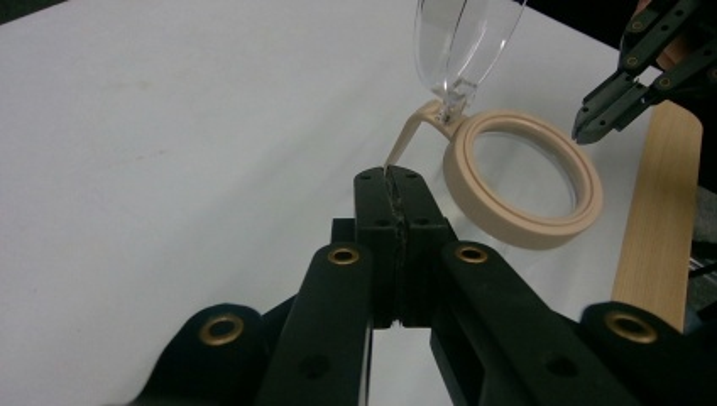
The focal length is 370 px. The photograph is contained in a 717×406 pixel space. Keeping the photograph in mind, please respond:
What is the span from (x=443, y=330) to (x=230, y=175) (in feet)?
0.689

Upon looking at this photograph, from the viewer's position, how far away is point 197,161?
25.4cm

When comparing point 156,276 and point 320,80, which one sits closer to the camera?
point 156,276

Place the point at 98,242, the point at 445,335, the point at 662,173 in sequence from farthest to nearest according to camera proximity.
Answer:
the point at 662,173, the point at 98,242, the point at 445,335

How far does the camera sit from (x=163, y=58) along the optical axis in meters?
0.302

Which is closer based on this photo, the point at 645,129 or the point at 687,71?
the point at 687,71

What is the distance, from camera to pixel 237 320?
0.061 m

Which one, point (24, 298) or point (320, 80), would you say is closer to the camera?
point (24, 298)

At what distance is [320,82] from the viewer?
1.067 ft

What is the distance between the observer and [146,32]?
12.38 inches

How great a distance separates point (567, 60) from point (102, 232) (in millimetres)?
489

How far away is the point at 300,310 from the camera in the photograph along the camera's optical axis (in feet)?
0.202

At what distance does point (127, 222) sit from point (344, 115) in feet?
0.577

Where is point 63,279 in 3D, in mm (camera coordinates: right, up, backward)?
(-160, -41, -197)

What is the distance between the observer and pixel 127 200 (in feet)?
0.751

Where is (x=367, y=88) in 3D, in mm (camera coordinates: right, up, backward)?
(8, 104, -334)

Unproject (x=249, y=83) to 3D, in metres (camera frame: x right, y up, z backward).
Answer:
(-0.091, 0.100, -0.306)

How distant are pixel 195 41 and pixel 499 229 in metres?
0.301

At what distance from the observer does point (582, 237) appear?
0.288 metres

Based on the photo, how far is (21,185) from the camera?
0.723 ft

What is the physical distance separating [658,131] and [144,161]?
0.489 meters

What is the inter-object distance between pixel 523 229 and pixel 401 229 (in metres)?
0.098

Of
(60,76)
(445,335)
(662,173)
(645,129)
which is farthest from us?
(645,129)
